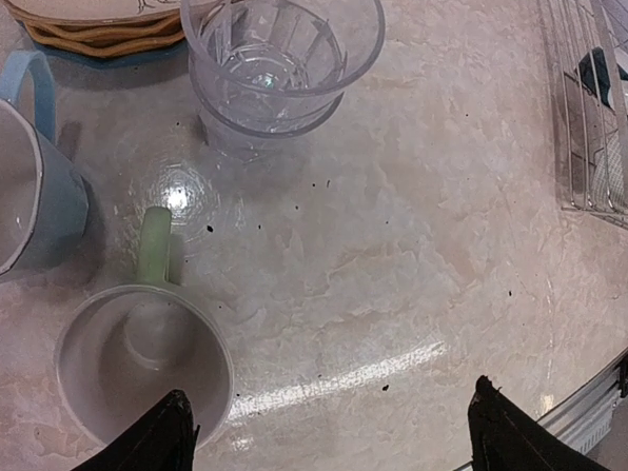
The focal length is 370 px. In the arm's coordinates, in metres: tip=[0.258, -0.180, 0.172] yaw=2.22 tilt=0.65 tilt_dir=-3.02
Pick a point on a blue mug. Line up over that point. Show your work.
Blue mug: at (37, 198)
Where the gripper would land: (243, 322)
Error right in the image ~ -0.100 m
Error up in the image ~ 0.066 m
Image right, in the arm's axes = (cos(yaw), sin(yaw)) = (cos(2.22), sin(2.22)) = (-0.605, 0.797)
Image up, in the arm's axes = (-sin(yaw), cos(yaw)) = (-0.797, -0.605)
Move = error right * image right + error up * image up = -0.100 * (-0.605, 0.797) + 0.066 * (-0.797, -0.605) = (0.008, -0.120) m
Goal = tip + move = (0.258, -0.180) + (0.008, -0.120) = (0.266, -0.300) m
Distance to move = sqrt(0.008**2 + (-0.120)**2) = 0.120 m
Already lined up (within 0.02 m)? 0.120 >= 0.02, so no
